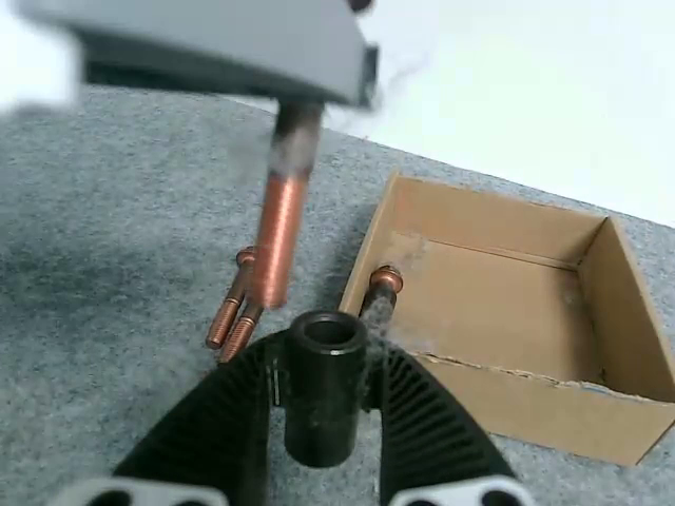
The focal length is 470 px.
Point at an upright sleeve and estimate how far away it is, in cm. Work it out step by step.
Pixel: (325, 390)
Edge pixels: (314, 310), (329, 467)
Apparent size = √((329 − 314)² + (467 − 310)²) = 158 px
Physical size ≈ 4.0 cm
Distance from the camera = focal length × physical size ÷ apparent size = 470 × 4.0 ÷ 158 = 11.9 cm
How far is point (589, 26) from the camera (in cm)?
37.2
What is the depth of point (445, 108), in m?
0.45
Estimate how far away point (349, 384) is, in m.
0.11
